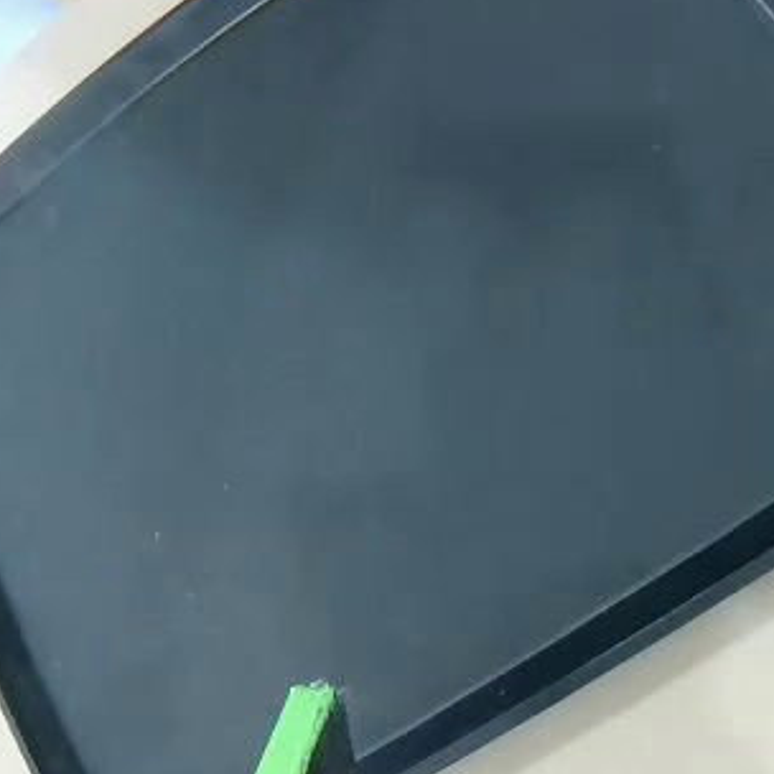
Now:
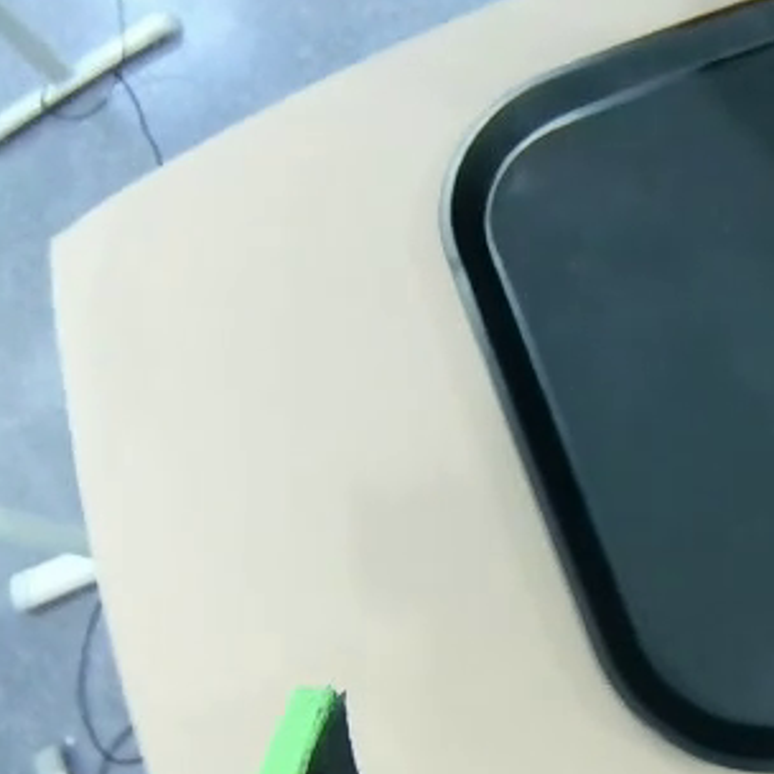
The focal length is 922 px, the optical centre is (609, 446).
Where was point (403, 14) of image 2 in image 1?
hidden
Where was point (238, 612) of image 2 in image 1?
out of view
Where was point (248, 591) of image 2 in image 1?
out of view
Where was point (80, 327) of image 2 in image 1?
out of view
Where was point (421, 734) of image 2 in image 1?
out of view
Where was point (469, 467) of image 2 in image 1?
out of view
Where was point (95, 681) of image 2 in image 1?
out of view
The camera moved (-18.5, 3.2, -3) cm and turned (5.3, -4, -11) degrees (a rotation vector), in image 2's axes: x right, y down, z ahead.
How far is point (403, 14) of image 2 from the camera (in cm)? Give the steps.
In image 1: hidden, so can't triangulate
Estimated depth ~ 147.4 cm
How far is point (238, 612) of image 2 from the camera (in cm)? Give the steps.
In image 1: out of view, so can't triangulate
Estimated depth ~ 32.0 cm
